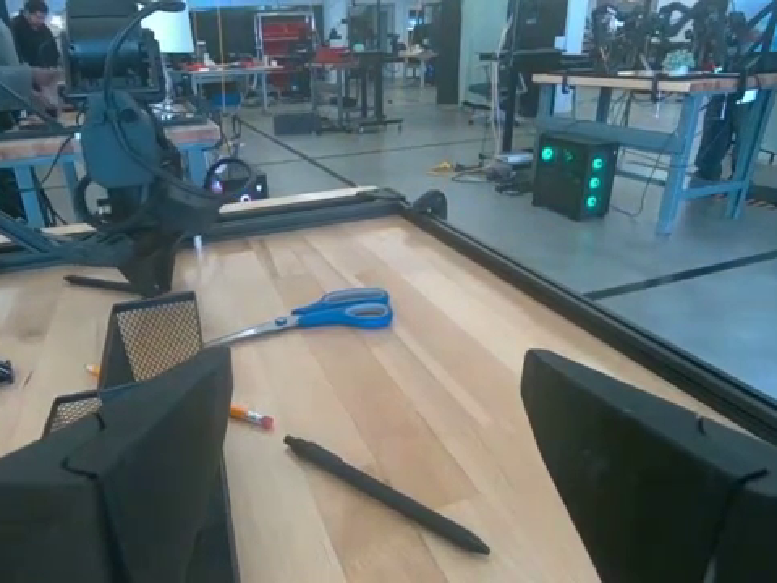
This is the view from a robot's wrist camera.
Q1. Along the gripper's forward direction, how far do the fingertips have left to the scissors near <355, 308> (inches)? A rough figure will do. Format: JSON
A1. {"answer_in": 15}

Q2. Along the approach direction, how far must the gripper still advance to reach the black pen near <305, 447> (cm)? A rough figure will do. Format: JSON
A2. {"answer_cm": 20}

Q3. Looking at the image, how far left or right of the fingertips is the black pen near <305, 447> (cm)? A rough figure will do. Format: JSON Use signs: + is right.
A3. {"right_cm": -3}

